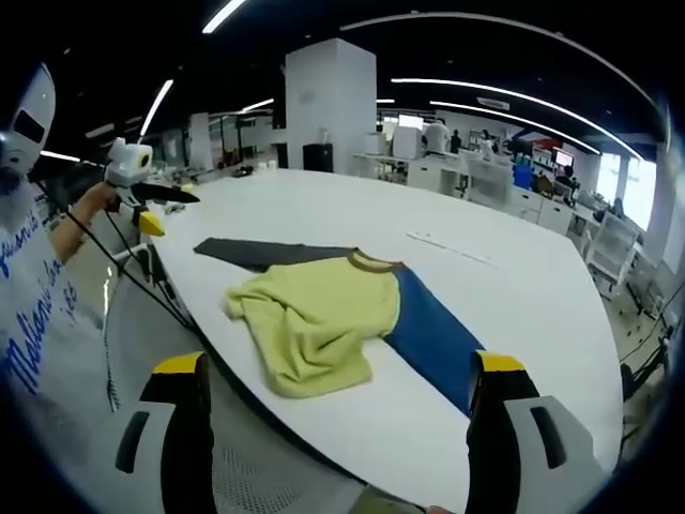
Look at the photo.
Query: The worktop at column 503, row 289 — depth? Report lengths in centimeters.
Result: The worktop at column 503, row 289 lies at roughly 42.2 centimeters from the camera.
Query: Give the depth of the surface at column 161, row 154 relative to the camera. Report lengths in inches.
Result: The depth of the surface at column 161, row 154 is 165.7 inches.
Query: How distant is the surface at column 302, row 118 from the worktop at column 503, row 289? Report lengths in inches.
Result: The distance of the worktop at column 503, row 289 from the surface at column 302, row 118 is about 132.6 inches.
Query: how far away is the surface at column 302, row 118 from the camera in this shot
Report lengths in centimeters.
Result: Along the camera's viewing axis, the surface at column 302, row 118 is 286.1 centimeters out.
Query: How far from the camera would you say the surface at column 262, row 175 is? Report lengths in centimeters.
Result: Relative to the camera, the surface at column 262, row 175 sits at a depth of 153.6 centimeters.
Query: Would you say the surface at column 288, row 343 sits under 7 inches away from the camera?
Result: No
